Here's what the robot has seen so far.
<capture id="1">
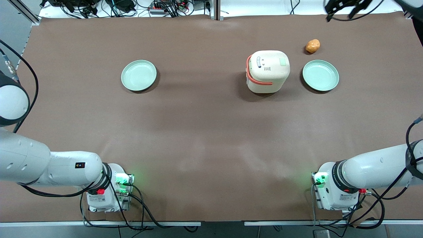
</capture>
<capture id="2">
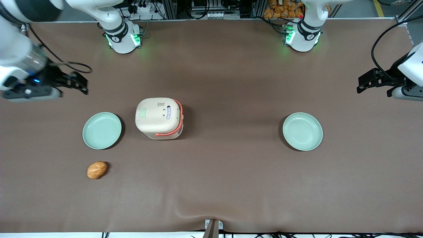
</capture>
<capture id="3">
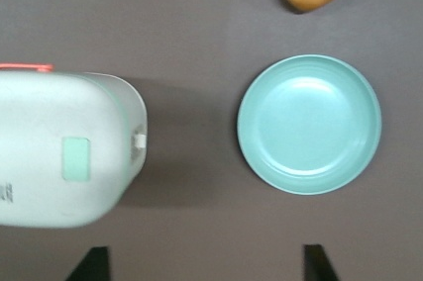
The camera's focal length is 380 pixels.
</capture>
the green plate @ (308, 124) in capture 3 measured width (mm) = 203
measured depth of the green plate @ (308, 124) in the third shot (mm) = 546
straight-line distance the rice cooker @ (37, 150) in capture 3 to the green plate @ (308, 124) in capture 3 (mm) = 347
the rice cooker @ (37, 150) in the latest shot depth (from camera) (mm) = 370
